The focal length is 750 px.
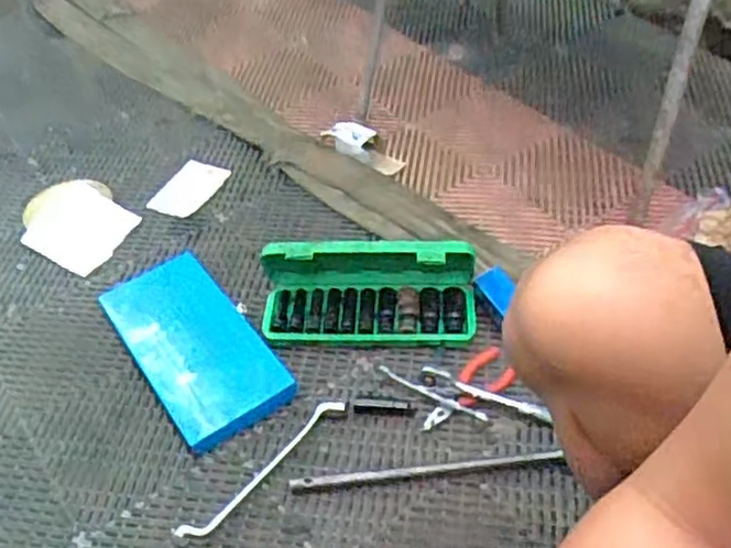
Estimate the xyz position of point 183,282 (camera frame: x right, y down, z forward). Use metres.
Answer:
(-0.273, 0.012, 1.121)

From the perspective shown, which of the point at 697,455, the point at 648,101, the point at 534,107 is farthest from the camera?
the point at 534,107

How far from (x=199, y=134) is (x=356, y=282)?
0.554m

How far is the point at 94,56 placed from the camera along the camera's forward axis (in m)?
1.671

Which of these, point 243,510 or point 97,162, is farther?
point 97,162

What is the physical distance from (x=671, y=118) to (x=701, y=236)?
208 mm

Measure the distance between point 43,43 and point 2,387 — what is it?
41.69 inches

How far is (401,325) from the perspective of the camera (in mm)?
1027

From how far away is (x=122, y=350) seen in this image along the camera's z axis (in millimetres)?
1063

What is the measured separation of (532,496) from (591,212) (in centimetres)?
53.9

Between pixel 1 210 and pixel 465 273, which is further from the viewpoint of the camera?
pixel 1 210

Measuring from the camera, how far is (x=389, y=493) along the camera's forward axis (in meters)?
0.881

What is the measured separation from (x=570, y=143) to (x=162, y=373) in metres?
0.752

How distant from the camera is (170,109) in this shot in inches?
58.95

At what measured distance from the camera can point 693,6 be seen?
96.3cm

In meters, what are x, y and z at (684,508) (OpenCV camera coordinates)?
(0.152, 0.112, 0.356)

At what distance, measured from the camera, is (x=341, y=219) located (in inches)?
49.29

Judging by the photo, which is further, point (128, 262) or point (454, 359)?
point (128, 262)

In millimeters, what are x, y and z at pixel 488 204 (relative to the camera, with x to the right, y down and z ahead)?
(202, -115, 1230)

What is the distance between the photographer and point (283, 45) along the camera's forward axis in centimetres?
175.1

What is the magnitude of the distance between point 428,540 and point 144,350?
47.3cm

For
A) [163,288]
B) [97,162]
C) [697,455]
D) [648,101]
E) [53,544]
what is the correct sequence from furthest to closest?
1. [97,162]
2. [648,101]
3. [163,288]
4. [53,544]
5. [697,455]

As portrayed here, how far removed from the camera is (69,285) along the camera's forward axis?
1.177 metres
